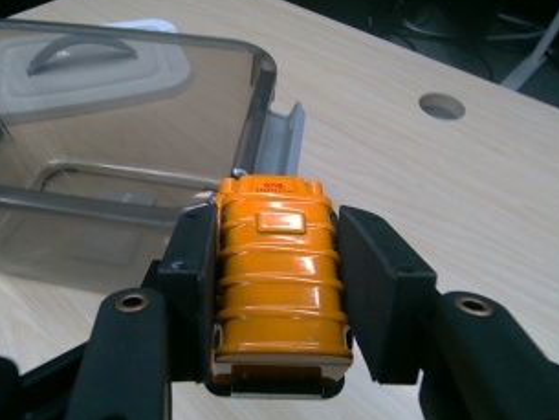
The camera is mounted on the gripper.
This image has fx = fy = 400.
Q1. Which of the spot at x=429, y=22 or the spot at x=158, y=138 is the shorter distance from the camera?
A1. The spot at x=158, y=138.

Q2. Based on this photo, what's the distance between the spot at x=301, y=277 and the spot at x=382, y=13? Answer in inches.
A2. 81.0 inches.

Q3. Let me know the depth of the spot at x=382, y=13. Answer in inches.
A3. 73.9 inches.

Q4. The spot at x=437, y=48 is it farther from camera than the spot at x=140, y=103?
A4. Yes.

Q5. Out of the spot at x=301, y=277 and the spot at x=435, y=88, which one is the farther away?
A5. The spot at x=435, y=88.

